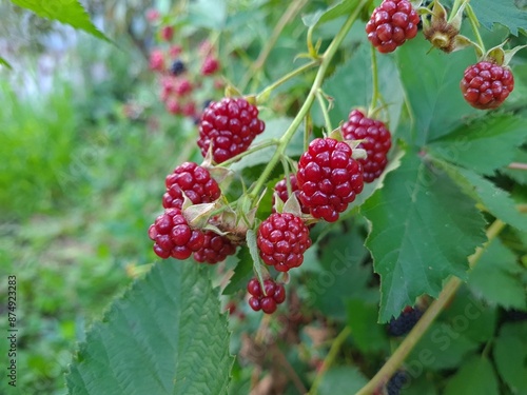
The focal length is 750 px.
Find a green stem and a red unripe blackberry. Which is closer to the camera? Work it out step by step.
Green stem: pixel (374, 80), depth ~ 21.8 cm
Red unripe blackberry: pixel (328, 178), depth ~ 18.6 cm
Depths: 18.6 < 21.8
Answer: red unripe blackberry
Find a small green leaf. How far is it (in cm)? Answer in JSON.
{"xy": [420, 232], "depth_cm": 21.1}
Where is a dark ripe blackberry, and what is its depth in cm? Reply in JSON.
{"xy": [404, 321], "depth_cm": 24.6}
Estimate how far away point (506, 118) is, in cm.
22.3
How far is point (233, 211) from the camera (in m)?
0.194
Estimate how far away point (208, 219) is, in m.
0.192
